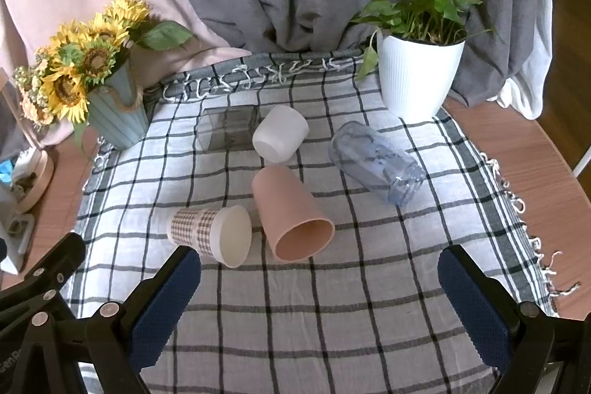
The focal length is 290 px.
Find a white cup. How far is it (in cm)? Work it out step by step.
Location: (279, 132)
Edge pixels: (262, 158), (297, 111)
Size in pixels = √((297 − 262)² + (158 − 111)²) = 59 px
Actual size ≈ 8.4 cm
Distance = focal length × actual size ÷ size in pixels = 290 × 8.4 ÷ 59 = 41.3 cm
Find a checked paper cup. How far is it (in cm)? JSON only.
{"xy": [211, 232], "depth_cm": 29.5}
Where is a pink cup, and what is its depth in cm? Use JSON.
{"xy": [291, 215], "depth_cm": 29.7}
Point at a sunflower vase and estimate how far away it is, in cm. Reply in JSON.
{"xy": [117, 111], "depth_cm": 42.2}
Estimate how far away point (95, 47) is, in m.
0.31
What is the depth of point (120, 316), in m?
0.06
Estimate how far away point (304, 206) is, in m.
0.31
